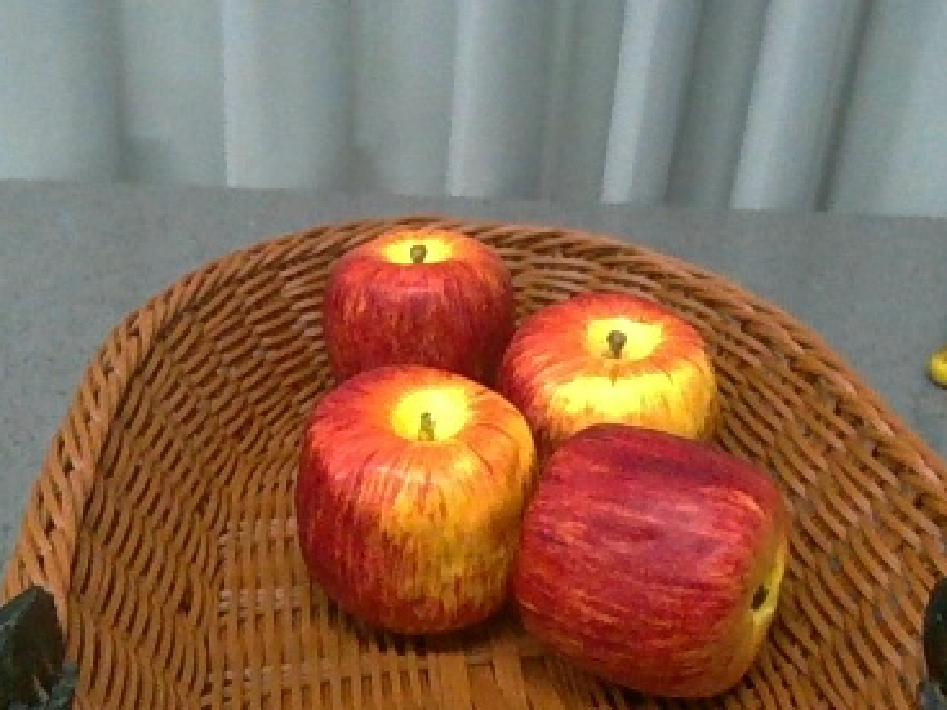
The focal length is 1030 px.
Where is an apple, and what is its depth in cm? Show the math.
Pixel: (654, 535)
Edge pixels: (522, 526), (779, 596)
Size in the image = sqrt((779 - 522)^2 + (596 - 526)^2) = 266 px
True size ≈ 6.7 cm
Depth = focal length * true size / size in the image = 1030 * 6.7 / 266 = 25.9 cm
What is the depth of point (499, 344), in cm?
35.6
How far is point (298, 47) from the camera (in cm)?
62.0
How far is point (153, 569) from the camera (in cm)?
28.3
